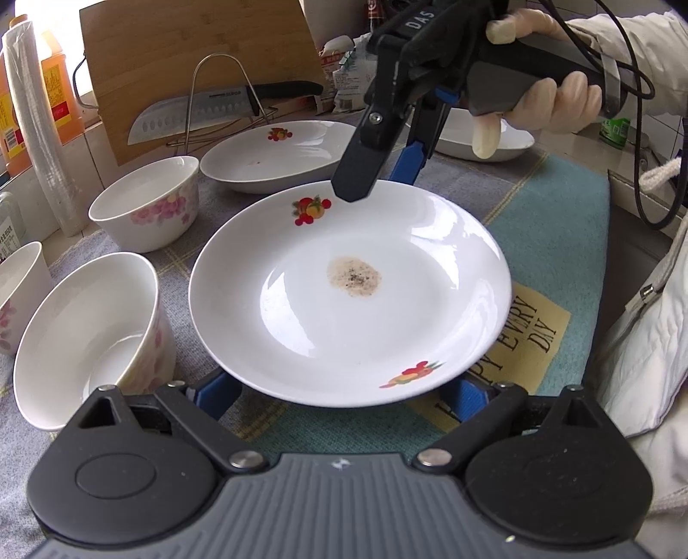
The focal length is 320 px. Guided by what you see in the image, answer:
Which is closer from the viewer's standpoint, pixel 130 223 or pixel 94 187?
pixel 130 223

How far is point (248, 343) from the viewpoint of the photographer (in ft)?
0.49

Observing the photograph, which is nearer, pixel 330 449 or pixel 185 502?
pixel 185 502

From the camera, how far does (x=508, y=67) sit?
0.14 meters

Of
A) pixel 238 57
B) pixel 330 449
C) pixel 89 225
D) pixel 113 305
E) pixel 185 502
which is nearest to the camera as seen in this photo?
pixel 185 502

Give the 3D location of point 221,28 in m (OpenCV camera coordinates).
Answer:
(-0.170, -0.369, 0.320)

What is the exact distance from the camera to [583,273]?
201mm

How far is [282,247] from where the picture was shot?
8.45 inches

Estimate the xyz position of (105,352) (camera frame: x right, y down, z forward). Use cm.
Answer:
(-15.0, 4.1, 16.3)

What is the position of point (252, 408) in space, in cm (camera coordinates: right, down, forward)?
(-4.4, 6.0, 14.8)

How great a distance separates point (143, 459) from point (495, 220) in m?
0.28

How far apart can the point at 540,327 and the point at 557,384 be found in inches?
1.62

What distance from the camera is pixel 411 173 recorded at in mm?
227

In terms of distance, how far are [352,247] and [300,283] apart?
0.157 ft

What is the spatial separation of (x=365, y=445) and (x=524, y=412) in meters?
0.08

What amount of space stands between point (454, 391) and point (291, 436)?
3.04 inches

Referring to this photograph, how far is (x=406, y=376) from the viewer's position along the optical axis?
140mm

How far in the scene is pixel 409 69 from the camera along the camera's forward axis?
10.6 centimetres

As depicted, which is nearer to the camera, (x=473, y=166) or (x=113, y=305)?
(x=113, y=305)

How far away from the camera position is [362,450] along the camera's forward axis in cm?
13.2

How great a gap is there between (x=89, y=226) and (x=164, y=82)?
208 mm

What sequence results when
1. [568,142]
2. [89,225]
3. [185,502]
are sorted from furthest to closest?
[568,142] → [89,225] → [185,502]

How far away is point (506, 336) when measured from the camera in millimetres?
170
